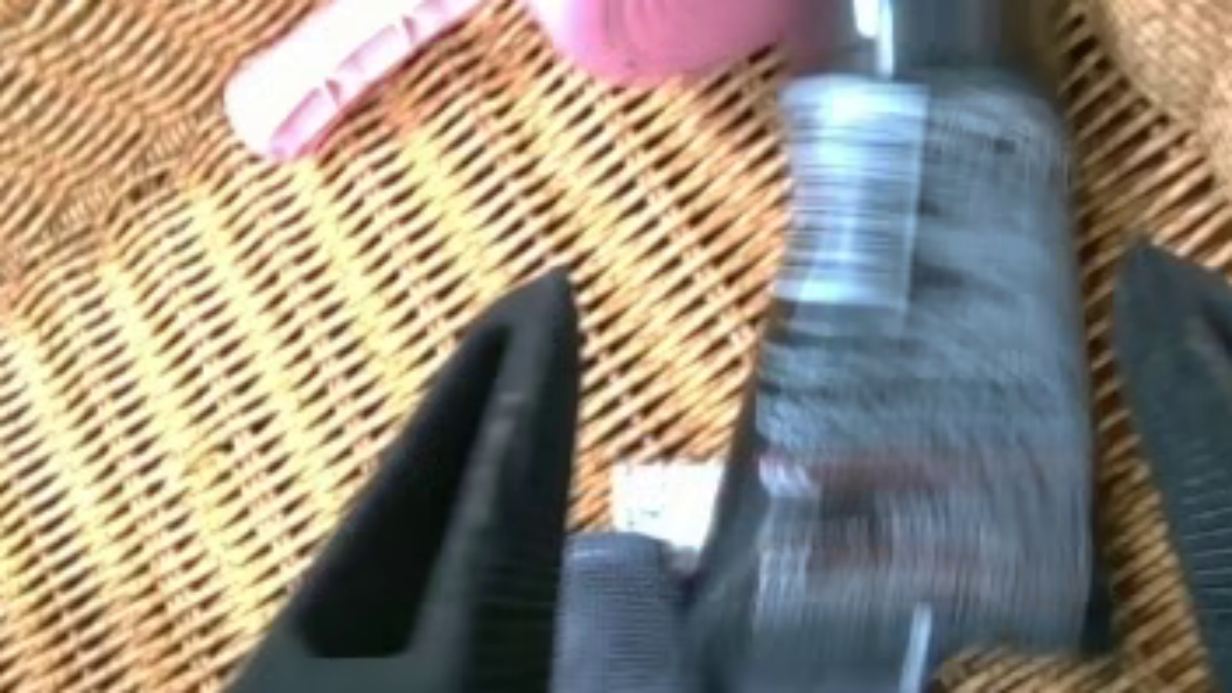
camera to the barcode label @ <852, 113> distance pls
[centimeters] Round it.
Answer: 20 centimeters
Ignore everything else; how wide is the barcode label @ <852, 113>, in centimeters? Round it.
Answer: 2 centimeters
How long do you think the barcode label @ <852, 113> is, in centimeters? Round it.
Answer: 4 centimeters
